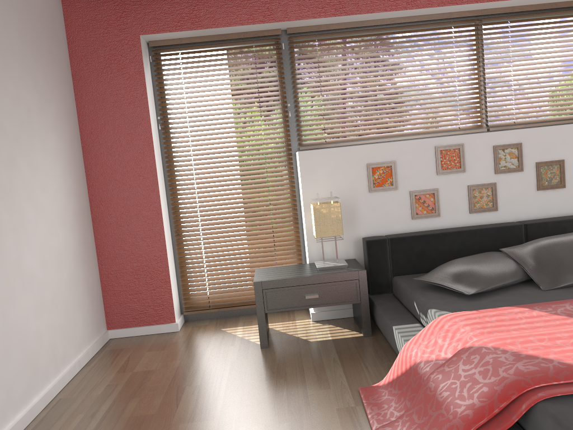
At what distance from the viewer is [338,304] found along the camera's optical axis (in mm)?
3077

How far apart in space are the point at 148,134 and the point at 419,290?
6.87ft

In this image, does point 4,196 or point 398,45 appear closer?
point 4,196

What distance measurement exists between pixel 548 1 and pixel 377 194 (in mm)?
1899

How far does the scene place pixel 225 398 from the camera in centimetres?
245

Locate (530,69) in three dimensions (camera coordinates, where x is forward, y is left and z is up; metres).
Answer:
(3.69, -1.82, 1.08)

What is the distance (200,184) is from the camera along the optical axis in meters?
3.69

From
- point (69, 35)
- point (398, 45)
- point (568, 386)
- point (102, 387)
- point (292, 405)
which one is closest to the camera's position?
point (568, 386)

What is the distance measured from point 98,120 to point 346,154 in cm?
174

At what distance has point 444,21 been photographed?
12.0 feet

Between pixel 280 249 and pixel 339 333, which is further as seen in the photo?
pixel 280 249

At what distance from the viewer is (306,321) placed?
353 centimetres

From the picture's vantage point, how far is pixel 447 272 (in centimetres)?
282

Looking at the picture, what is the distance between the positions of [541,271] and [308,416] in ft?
5.03

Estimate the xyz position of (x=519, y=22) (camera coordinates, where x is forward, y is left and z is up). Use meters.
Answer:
(3.65, -1.71, 1.42)

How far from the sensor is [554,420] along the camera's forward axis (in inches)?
56.3

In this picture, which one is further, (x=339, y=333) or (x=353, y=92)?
(x=353, y=92)

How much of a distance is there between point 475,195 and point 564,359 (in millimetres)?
1956

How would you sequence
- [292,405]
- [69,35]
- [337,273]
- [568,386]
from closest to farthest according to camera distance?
[568,386] < [292,405] < [337,273] < [69,35]

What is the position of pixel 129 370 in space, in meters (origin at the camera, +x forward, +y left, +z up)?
(2.94, 0.93, -0.92)

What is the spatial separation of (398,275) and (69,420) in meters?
2.12

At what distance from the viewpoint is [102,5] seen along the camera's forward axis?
11.1ft

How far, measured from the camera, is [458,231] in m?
3.32
